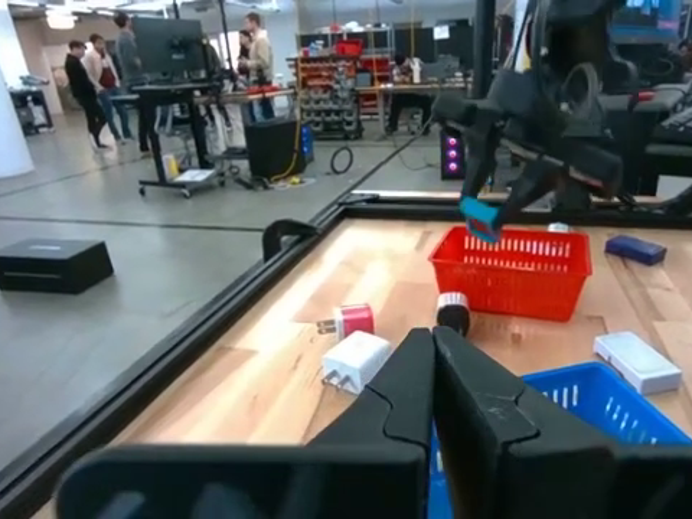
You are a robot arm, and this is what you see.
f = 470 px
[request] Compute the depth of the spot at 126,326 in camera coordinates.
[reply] ~2.225 m
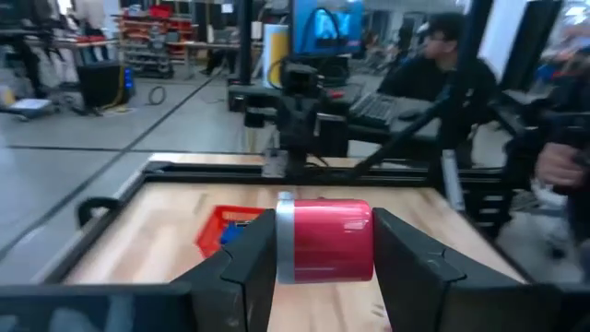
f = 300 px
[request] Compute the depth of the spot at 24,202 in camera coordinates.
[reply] ~1.982 m
